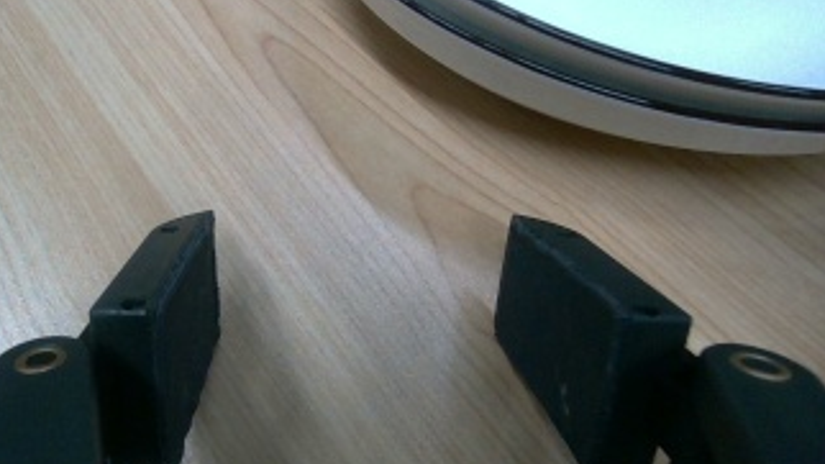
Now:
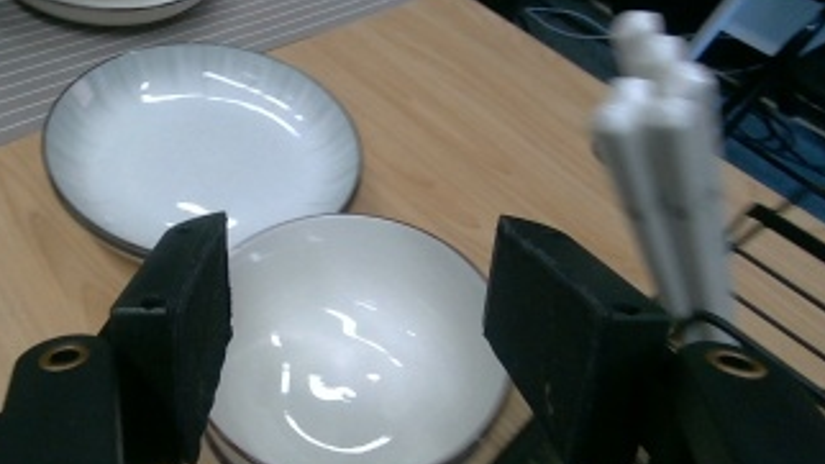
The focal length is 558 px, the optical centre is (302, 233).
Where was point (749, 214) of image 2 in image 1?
out of view
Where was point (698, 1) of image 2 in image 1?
out of view
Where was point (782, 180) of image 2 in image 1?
out of view
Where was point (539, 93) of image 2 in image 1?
out of view
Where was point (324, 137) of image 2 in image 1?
out of view
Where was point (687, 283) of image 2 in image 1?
out of view
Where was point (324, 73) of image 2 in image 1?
out of view
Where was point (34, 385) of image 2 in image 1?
on the gripper
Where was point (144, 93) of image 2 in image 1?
out of view
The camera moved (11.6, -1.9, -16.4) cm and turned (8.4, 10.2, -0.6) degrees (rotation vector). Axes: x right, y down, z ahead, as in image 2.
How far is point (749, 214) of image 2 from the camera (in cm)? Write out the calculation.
Same point in image 1: out of view, so can't triangulate
Estimated depth ≈ 21.4 cm
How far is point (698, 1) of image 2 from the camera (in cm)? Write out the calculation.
Same point in image 1: out of view, so can't triangulate
Estimated depth ≈ 176.3 cm
